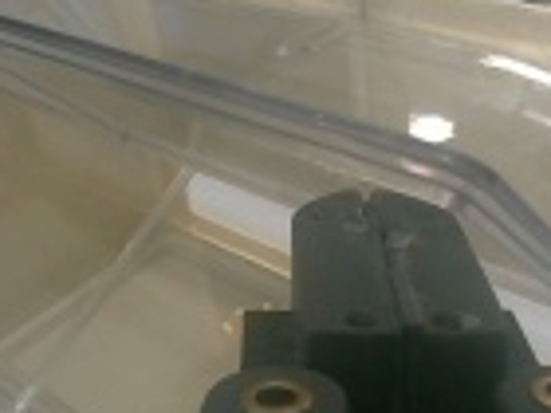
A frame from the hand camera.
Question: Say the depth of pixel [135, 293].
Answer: 14.7in

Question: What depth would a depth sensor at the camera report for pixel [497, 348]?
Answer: 3.2in

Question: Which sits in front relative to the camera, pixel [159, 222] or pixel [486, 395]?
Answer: pixel [486, 395]

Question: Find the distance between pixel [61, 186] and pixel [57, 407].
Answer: 3.7in

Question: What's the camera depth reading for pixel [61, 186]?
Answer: 14.3in

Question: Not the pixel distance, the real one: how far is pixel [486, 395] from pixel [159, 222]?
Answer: 13.3in

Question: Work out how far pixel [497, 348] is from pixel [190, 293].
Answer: 11.6in

